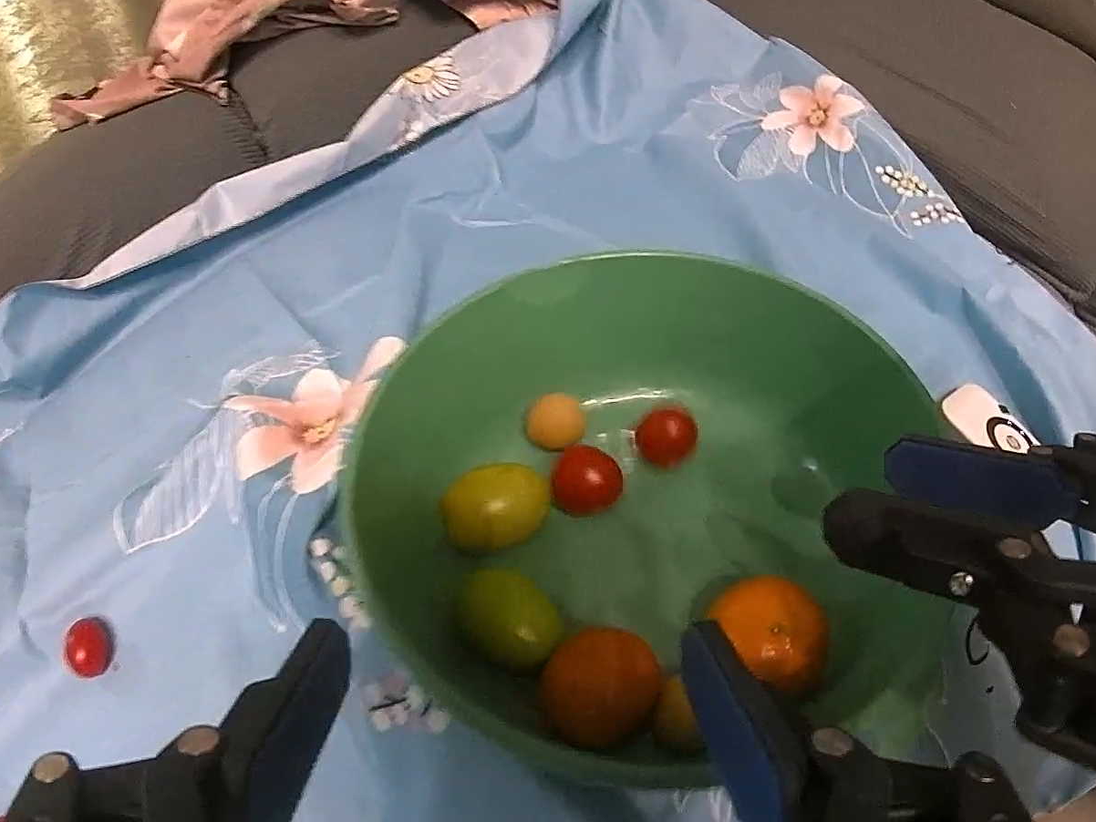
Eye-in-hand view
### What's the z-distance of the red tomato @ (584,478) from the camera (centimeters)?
22.9

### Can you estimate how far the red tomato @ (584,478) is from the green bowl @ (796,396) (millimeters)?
103

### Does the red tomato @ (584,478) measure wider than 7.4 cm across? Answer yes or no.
no

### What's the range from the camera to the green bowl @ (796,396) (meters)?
0.225

